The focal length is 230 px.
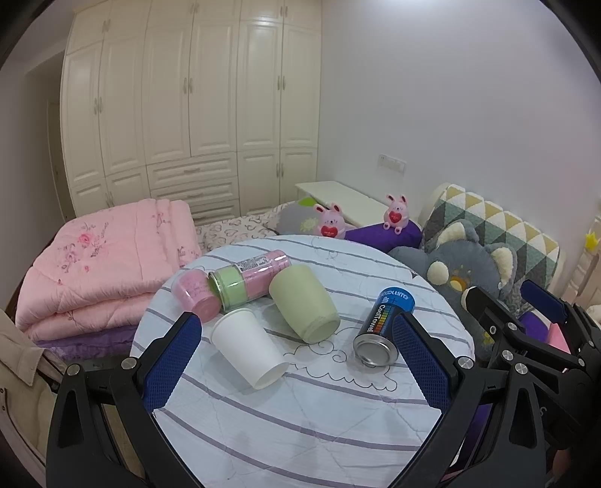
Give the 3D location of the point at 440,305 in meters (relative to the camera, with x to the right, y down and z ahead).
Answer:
(0.272, 0.110, 0.363)

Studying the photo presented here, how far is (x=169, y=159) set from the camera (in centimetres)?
157.1

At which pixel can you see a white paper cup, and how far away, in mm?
[247, 347], 242 mm

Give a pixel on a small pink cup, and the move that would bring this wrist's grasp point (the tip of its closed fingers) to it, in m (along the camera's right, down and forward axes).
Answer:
(195,292), offset (-0.149, 0.033, 0.186)

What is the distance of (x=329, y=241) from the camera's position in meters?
0.563

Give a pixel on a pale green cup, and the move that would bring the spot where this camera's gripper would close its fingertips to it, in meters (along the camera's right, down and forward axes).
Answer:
(304, 302), offset (0.012, 0.040, 0.176)

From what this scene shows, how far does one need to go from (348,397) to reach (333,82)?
2113 millimetres

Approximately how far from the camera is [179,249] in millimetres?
938

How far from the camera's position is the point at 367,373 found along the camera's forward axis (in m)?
0.264

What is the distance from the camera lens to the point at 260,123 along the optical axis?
1.762 meters

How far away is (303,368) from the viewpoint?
0.274 meters

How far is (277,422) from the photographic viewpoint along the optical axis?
0.206m

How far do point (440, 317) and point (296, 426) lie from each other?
0.299m

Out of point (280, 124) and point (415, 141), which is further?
point (280, 124)

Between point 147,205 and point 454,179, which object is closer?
point 454,179

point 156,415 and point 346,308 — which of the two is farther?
point 346,308

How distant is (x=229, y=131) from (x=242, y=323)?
1829mm

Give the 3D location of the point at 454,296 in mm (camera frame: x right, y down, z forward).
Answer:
(570, 178, 674)

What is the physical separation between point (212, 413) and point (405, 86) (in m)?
1.619

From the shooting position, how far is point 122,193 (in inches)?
58.44

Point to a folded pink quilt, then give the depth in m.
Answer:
(101, 258), 0.700 m

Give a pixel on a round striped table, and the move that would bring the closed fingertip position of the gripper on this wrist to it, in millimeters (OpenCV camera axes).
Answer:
(292, 424), offset (-3, 164, 73)
